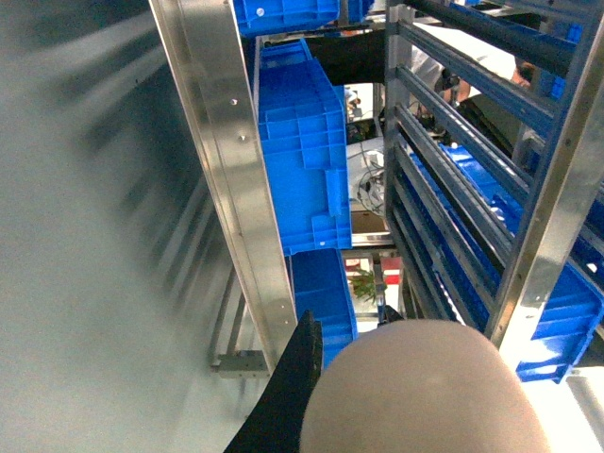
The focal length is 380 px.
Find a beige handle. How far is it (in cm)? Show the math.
Position in the image: (425, 391)
Endpoints: (316, 386), (522, 386)
Span in pixels = 522 - 316 = 206 px
Physical span ≈ 4.1 cm
Depth = focal length * physical span / span in pixels = 380 * 4.1 / 206 = 7.6 cm
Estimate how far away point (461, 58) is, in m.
0.942
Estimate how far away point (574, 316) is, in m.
0.895
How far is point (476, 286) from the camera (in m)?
1.056
